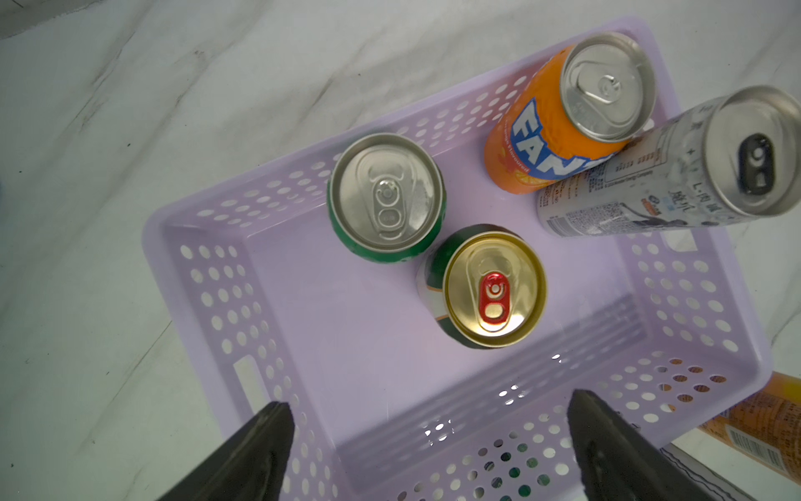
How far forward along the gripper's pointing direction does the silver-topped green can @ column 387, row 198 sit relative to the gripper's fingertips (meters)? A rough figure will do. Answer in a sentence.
Ignoring sideways offset, the silver-topped green can @ column 387, row 198 is ahead of the fingertips along the tool axis by 0.07 m.
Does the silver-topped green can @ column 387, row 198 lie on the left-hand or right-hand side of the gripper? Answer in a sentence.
To line up with the silver-topped green can @ column 387, row 198, the gripper must shift left.
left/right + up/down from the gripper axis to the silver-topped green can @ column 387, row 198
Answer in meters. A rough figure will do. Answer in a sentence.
To line the gripper up with the silver-topped green can @ column 387, row 198 in its own frame, it should move 0.01 m to the left and 0.05 m up.
